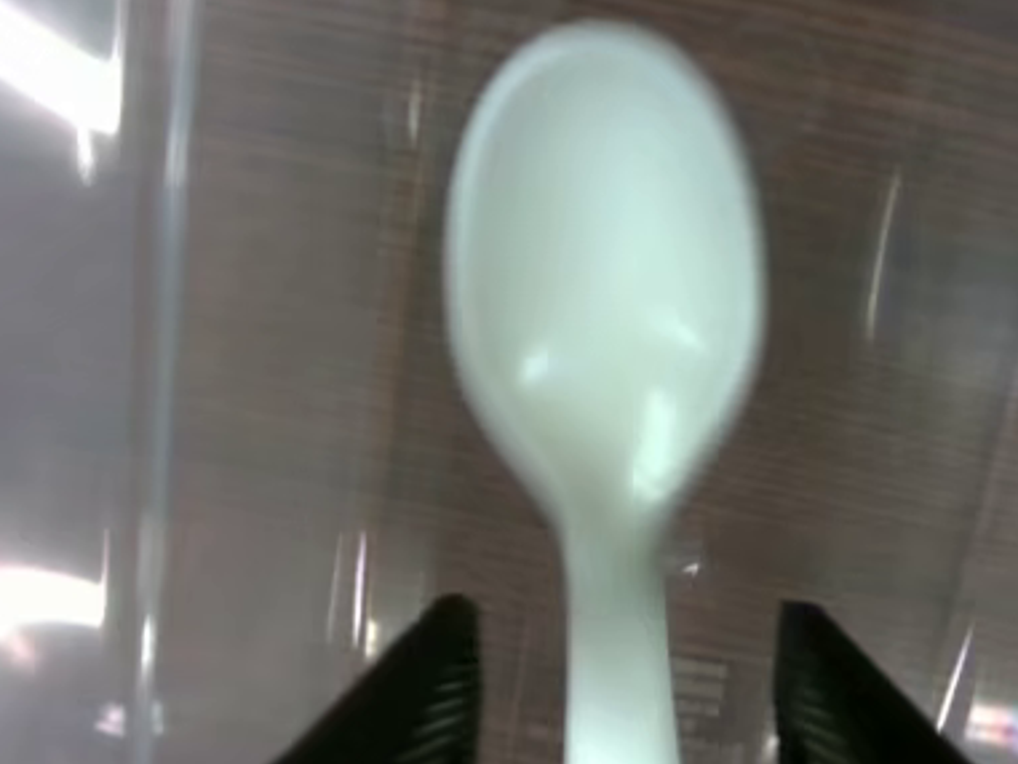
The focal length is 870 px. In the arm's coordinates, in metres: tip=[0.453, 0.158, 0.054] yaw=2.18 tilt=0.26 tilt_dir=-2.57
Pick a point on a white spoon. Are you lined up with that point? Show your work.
White spoon: at (599, 228)
Going straight down, the gripper lands at: (623, 481)
Gap right in the picture: about -0.004 m
Gap up in the picture: about 0.042 m
Picture right, in the arm's axes = (cos(yaw), sin(yaw)) = (cos(2.18), sin(2.18)) = (-0.572, 0.820)
Picture up, in the arm's axes = (-sin(yaw), cos(yaw)) = (-0.820, -0.572)
Move = gap right * picture right + gap up * picture up = -0.004 * (-0.572, 0.820) + 0.042 * (-0.820, -0.572) = (-0.032, -0.027) m
Target = tip + move = (0.453, 0.158) + (-0.032, -0.027) = (0.421, 0.131) m
Distance to move = sqrt((-0.032)^2 + (-0.027)^2) = 0.042 m
Lined up (within 0.02 m)? 0.042 >= 0.02, so no
